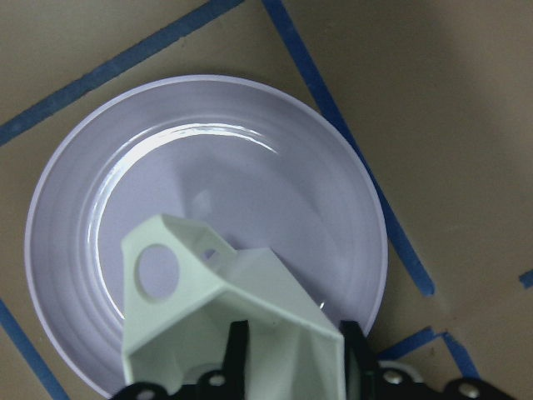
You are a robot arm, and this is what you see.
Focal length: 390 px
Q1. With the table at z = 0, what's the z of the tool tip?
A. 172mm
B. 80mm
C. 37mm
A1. B. 80mm

